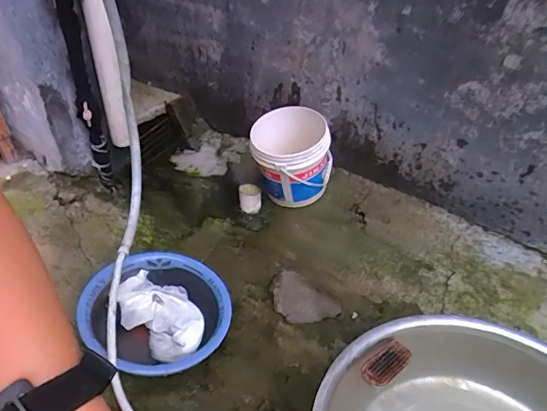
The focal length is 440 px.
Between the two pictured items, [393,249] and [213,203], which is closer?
[393,249]

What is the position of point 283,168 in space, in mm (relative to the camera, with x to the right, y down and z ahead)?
(30, -116, 1408)

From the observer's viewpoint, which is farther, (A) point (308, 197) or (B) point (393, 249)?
(A) point (308, 197)

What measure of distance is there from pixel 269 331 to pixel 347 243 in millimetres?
409

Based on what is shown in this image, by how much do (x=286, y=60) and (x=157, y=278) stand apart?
0.853 m

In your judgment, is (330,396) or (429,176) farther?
(429,176)

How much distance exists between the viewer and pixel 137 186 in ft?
4.394

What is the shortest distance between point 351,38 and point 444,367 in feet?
3.038

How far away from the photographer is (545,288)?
127.7cm

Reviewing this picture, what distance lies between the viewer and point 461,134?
129.9 centimetres

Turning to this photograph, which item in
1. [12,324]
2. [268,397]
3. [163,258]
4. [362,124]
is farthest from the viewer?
[362,124]

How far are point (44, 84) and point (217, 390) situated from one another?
955 mm

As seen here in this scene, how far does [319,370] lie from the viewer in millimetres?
1092

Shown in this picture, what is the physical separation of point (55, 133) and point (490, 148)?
4.169ft

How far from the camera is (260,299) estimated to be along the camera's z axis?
1276 mm

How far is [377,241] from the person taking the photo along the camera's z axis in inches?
55.95

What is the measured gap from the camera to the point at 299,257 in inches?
55.18

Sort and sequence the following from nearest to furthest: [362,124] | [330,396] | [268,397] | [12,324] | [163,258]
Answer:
[12,324] < [330,396] < [268,397] < [163,258] < [362,124]

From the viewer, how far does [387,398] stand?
969mm

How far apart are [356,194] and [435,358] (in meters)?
0.664

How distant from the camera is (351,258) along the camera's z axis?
138.8cm

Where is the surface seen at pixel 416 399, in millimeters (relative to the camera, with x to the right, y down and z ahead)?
(317, 429, 984)

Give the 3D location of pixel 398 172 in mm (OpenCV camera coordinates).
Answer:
(412, -107, 1492)
